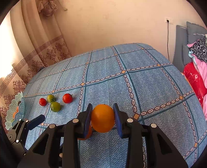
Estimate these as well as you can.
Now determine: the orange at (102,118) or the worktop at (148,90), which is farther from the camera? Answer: the worktop
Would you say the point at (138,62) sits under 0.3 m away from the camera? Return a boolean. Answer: true
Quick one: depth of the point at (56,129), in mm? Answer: about 63 mm
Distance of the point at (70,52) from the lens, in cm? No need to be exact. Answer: about 104 cm
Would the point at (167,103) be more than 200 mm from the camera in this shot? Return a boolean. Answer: false
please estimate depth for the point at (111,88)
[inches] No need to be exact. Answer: about 8 in
